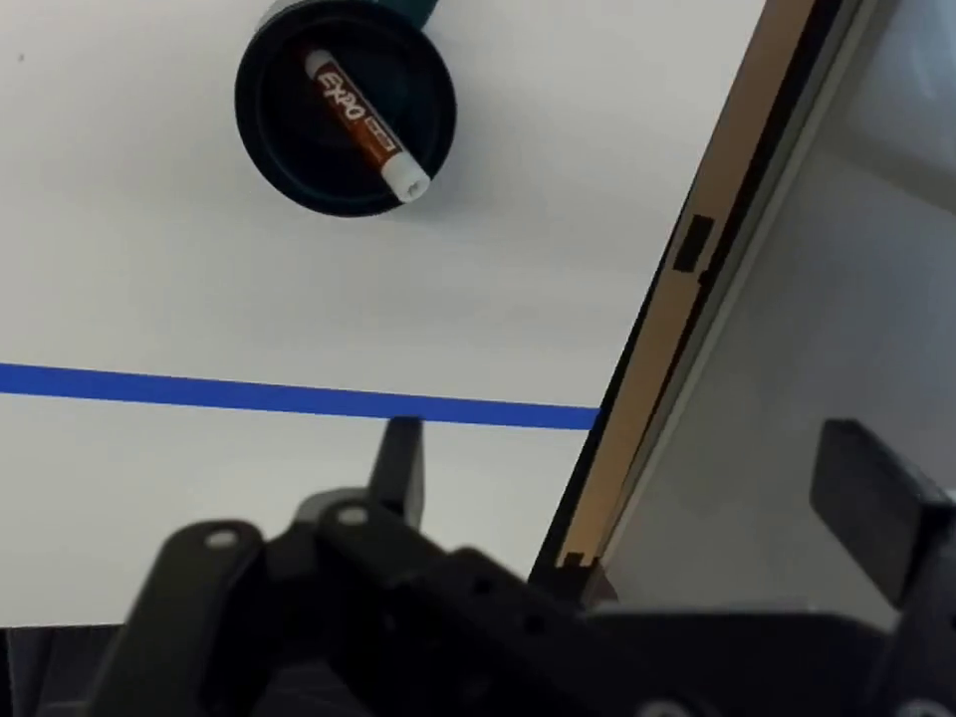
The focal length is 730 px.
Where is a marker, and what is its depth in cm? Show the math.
Position in the image: (391, 160)
Endpoints: (305, 54), (419, 194)
Apparent span = √((419 − 305)² + (194 − 54)²) = 181 px
True span ≈ 9.3 cm
Depth = focal length × true span ÷ apparent span = 730 × 9.3 ÷ 181 = 37.5 cm
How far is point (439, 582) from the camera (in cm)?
9.2
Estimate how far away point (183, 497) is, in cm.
56.1
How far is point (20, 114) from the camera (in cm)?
39.0
